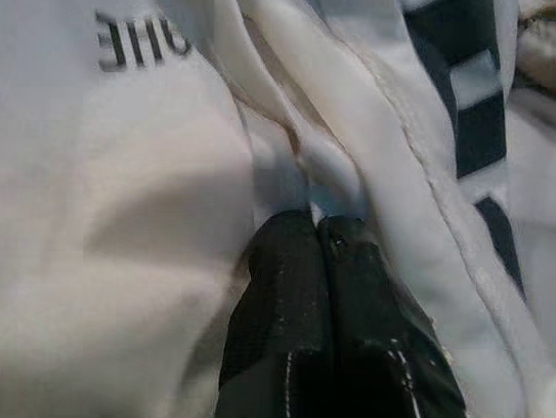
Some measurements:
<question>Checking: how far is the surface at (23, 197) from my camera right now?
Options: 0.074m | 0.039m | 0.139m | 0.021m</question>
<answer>0.074m</answer>
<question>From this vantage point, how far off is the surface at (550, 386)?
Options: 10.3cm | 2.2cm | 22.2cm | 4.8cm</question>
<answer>10.3cm</answer>
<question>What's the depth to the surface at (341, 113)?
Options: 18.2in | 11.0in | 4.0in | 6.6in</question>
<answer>4.0in</answer>
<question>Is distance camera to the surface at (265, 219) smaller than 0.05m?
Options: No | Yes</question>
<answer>No</answer>
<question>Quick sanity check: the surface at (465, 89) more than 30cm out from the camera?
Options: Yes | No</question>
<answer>No</answer>
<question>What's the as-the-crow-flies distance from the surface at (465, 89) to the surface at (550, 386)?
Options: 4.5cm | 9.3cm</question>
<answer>9.3cm</answer>
